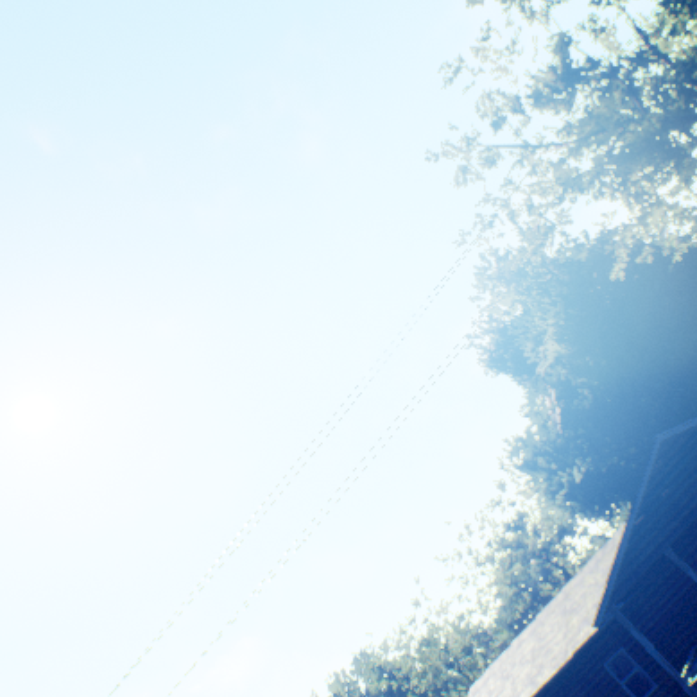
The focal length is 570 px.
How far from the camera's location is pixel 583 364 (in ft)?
121

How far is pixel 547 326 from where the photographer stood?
37.4m

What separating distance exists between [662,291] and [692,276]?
2.78 meters

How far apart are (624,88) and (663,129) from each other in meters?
1.93

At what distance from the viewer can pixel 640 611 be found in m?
21.8

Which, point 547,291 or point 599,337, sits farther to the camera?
point 547,291

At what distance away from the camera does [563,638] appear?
76.9 ft

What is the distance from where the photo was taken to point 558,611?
26.3m

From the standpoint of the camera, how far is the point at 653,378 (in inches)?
1528

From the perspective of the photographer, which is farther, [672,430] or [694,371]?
[694,371]

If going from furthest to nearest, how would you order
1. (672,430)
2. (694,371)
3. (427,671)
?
(427,671), (694,371), (672,430)

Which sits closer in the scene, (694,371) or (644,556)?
(644,556)

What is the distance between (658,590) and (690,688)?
5.47 meters

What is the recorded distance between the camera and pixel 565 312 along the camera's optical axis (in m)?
42.0

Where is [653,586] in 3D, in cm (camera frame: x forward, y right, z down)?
(2171, 1160, 886)

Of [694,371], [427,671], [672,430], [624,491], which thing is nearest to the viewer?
[672,430]

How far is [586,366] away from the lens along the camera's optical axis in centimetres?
3833

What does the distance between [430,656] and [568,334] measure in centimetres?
4981

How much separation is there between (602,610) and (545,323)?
2426 centimetres

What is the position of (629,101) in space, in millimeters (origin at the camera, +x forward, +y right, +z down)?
(18409, 9560, -8378)

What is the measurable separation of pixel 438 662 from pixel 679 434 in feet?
214

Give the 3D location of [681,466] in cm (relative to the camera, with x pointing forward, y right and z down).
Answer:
(1763, 1045, 359)

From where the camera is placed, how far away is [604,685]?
22.0 m
